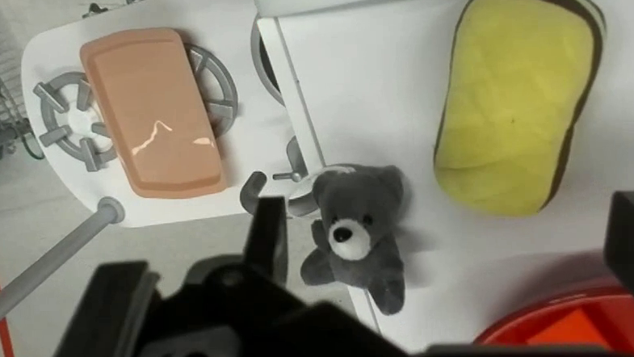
| the surface at <289, 317> or the grey plush bear located at <356, 235> nearer camera | The surface at <289, 317>. |
| closer: the surface at <362, 191> or the surface at <497, 146> | The surface at <497, 146>. |
| less depth (the surface at <431, 140> vs the surface at <182, 268>) | The surface at <431, 140>. |
| depth of the surface at <489, 56> | 20 cm. |
| range to the surface at <581, 27> | 19 cm. |
| range the grey plush bear located at <356, 235> to the surface at <489, 56> | 10 cm. |
